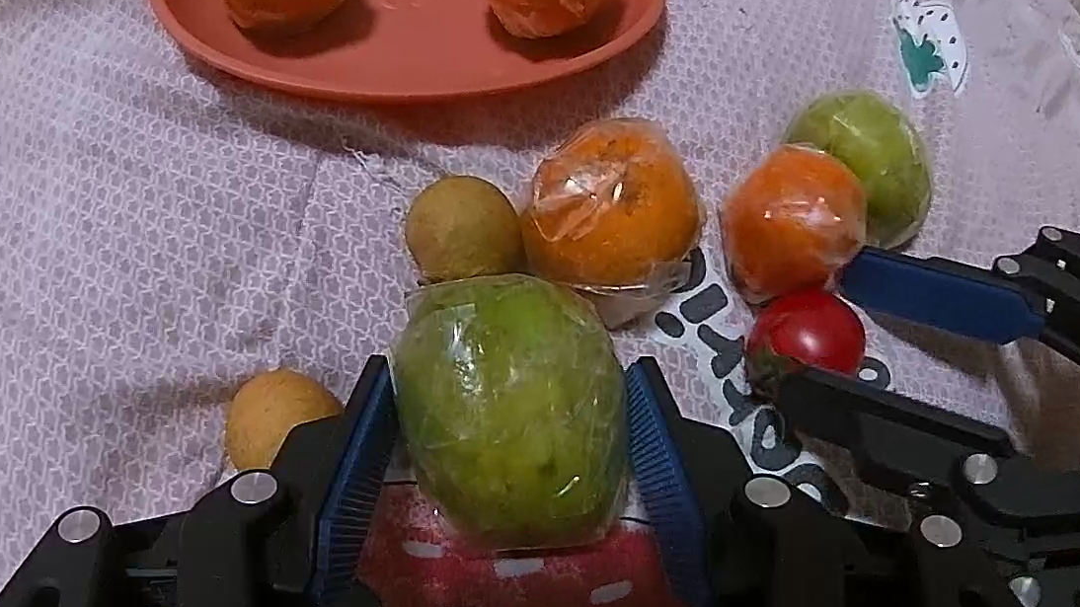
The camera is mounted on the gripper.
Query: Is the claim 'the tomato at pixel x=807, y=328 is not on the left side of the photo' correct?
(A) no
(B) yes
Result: (B) yes
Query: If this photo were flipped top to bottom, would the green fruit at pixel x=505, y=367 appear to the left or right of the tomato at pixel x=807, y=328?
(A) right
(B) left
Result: (B) left
